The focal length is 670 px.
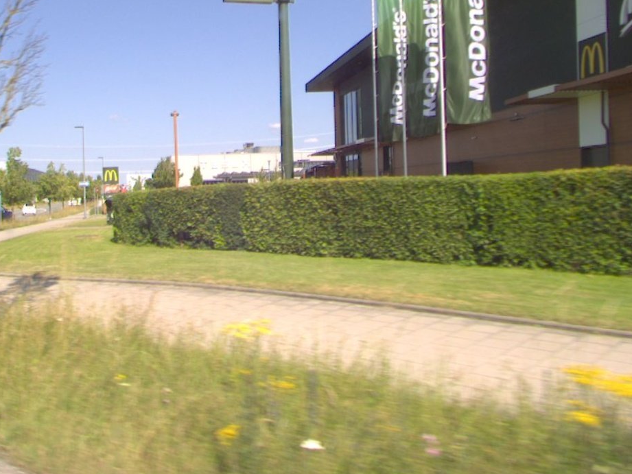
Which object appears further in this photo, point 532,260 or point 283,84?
point 283,84

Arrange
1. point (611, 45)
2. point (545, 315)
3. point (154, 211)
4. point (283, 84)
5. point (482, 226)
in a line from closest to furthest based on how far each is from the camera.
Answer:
point (545, 315) < point (482, 226) < point (154, 211) < point (611, 45) < point (283, 84)

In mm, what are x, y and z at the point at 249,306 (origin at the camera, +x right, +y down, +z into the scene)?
(-863, 849, 8605)

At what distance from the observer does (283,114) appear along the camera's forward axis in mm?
53764

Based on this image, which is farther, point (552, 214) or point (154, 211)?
point (154, 211)

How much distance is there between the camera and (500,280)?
1078 centimetres

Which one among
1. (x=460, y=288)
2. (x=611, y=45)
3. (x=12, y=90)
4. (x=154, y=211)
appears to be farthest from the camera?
(x=611, y=45)

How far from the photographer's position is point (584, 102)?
21.7 metres

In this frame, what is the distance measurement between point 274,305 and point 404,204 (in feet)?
17.2

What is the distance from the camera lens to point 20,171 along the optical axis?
4542cm

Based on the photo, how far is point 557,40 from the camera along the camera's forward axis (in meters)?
22.9

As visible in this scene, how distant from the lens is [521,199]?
12000 millimetres

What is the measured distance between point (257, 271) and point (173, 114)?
25.3 meters

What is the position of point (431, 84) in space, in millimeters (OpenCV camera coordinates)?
(3890, -5027, 23581)

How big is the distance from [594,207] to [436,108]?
493 inches

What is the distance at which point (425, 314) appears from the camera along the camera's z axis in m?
8.24

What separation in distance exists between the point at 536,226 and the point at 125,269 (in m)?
7.16

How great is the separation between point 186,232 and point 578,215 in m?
9.43

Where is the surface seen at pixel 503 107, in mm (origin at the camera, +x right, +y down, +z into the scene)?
(6935, -4725, 26426)

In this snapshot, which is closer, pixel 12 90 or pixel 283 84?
pixel 12 90

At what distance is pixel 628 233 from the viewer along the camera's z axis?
11.1m

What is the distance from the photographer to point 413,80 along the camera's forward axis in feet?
77.5

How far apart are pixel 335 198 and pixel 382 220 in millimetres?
1183
